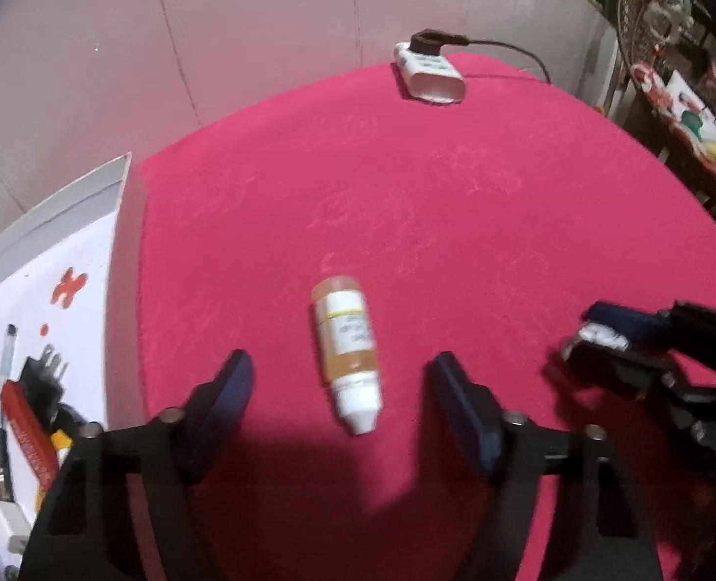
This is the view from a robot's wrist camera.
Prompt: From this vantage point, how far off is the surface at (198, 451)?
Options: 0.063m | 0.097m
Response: 0.063m

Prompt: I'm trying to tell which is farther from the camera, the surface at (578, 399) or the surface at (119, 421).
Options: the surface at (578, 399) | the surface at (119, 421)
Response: the surface at (578, 399)

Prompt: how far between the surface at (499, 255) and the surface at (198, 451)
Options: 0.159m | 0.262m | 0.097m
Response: 0.159m

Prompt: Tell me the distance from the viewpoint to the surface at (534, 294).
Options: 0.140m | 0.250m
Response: 0.140m

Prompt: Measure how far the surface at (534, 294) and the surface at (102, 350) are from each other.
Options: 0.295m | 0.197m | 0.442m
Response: 0.197m

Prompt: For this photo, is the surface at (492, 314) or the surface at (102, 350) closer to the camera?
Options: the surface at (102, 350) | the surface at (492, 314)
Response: the surface at (102, 350)

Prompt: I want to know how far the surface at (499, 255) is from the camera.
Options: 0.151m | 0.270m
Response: 0.151m

